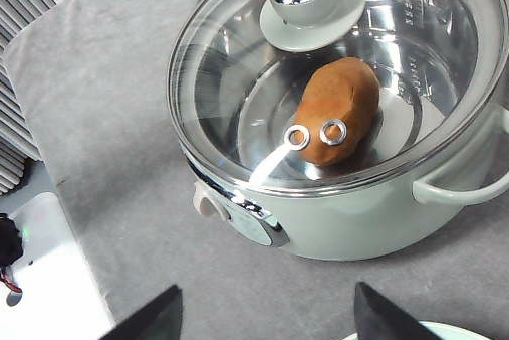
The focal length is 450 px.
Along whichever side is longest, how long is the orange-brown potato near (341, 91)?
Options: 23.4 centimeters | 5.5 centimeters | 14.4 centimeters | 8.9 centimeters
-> 8.9 centimeters
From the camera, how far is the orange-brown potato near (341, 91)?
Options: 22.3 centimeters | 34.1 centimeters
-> 34.1 centimeters
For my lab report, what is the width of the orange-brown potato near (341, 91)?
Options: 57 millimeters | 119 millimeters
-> 57 millimeters
